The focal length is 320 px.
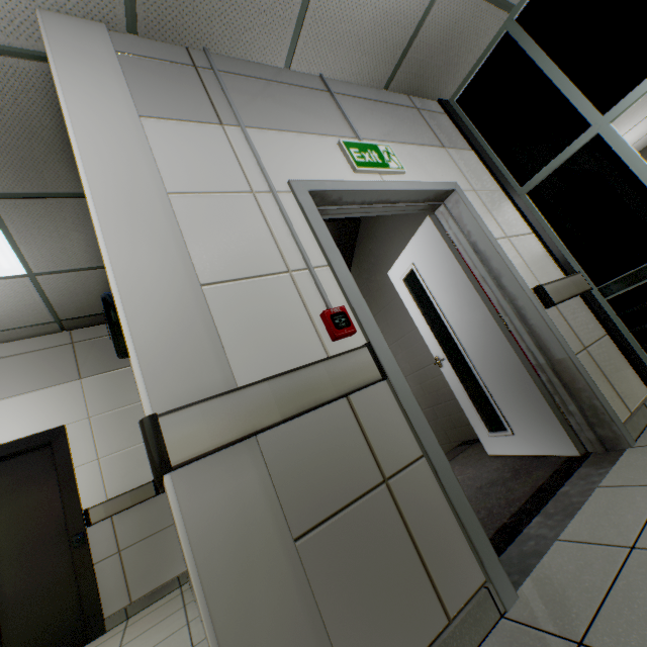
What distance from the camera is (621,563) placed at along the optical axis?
3.95ft

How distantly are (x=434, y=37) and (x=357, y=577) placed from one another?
3645 millimetres

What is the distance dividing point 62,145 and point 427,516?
3.10 metres

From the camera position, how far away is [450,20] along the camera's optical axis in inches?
101

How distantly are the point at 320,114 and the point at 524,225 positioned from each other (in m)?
1.96

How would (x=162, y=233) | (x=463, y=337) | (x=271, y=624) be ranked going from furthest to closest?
(x=463, y=337) → (x=162, y=233) → (x=271, y=624)

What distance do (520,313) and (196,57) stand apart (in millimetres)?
2753

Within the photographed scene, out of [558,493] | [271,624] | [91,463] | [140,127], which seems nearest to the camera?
[271,624]

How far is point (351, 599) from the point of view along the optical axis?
3.47 feet

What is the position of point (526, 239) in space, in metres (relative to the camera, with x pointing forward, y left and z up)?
(2.73, -1.71, 0.71)

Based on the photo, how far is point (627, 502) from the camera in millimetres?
1518

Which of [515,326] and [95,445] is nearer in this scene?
[515,326]

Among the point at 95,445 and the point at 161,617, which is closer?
the point at 161,617

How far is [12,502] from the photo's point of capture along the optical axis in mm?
3371

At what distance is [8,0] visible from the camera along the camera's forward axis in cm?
155

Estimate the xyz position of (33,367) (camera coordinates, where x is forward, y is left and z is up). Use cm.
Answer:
(386, 345, -52)

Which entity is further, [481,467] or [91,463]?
[91,463]

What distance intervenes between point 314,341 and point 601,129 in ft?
9.23

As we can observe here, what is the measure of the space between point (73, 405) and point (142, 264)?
3.66 metres

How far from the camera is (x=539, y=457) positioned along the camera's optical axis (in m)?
2.49

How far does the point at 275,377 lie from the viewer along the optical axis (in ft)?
4.06

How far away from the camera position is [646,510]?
1414mm

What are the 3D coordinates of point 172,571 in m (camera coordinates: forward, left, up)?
(3.55, 1.66, -2.72)
